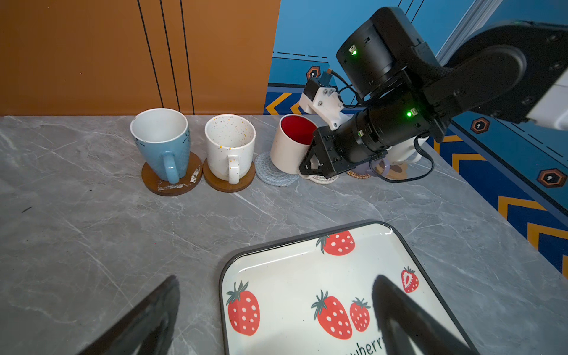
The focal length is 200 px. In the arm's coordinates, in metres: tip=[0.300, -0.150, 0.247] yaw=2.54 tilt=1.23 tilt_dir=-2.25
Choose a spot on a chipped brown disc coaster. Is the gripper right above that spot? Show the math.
Chipped brown disc coaster: at (184, 185)
Spot straight below the gripper: (237, 343)
Gap right in the image ≈ -0.128 m
Gap up in the image ≈ 0.219 m
Image right, in the arm's axes = (cos(yaw), sin(yaw)) = (cos(2.54), sin(2.54)) = (-0.824, 0.566)
Image up, in the arm's axes = (-sin(yaw), cos(yaw)) = (-0.566, -0.824)
Move = gap right × image right + gap up × image up = -0.128 × (-0.824, 0.566) + 0.219 × (-0.566, -0.824) = (-0.018, -0.253) m
Target = tip + move = (0.300, -0.150) + (-0.018, -0.253) = (0.282, -0.403) m
Length of the move = √((-0.018)² + (-0.253)²) = 0.254 m
Lined up (within 0.02 m)? 0.254 ≥ 0.02, so no
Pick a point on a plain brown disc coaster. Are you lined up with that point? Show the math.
Plain brown disc coaster: at (215, 185)
Spot straight below the gripper: (237, 343)
Gap right in the image ≈ -0.073 m
Gap up in the image ≈ 0.228 m
Image right, in the arm's axes = (cos(yaw), sin(yaw)) = (cos(2.54), sin(2.54)) = (-0.824, 0.566)
Image up, in the arm's axes = (-sin(yaw), cos(yaw)) = (-0.566, -0.824)
Move = gap right × image right + gap up × image up = -0.073 × (-0.824, 0.566) + 0.228 × (-0.566, -0.824) = (-0.069, -0.229) m
Target = tip + move = (0.300, -0.150) + (-0.069, -0.229) = (0.231, -0.379) m
Length of the move = √((-0.069)² + (-0.229)²) = 0.239 m
Lined up (within 0.02 m)? 0.239 ≥ 0.02, so no
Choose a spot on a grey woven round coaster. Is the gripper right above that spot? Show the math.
Grey woven round coaster: at (271, 175)
Spot straight below the gripper: (237, 343)
Gap right in the image ≈ 0.038 m
Gap up in the image ≈ 0.275 m
Image right, in the arm's axes = (cos(yaw), sin(yaw)) = (cos(2.54), sin(2.54)) = (-0.824, 0.566)
Image up, in the arm's axes = (-sin(yaw), cos(yaw)) = (-0.566, -0.824)
Move = gap right × image right + gap up × image up = 0.038 × (-0.824, 0.566) + 0.275 × (-0.566, -0.824) = (-0.187, -0.205) m
Target = tip + move = (0.300, -0.150) + (-0.187, -0.205) = (0.113, -0.355) m
Length of the move = √((-0.187)² + (-0.205)²) = 0.277 m
Lined up (within 0.02 m)? 0.277 ≥ 0.02, so no
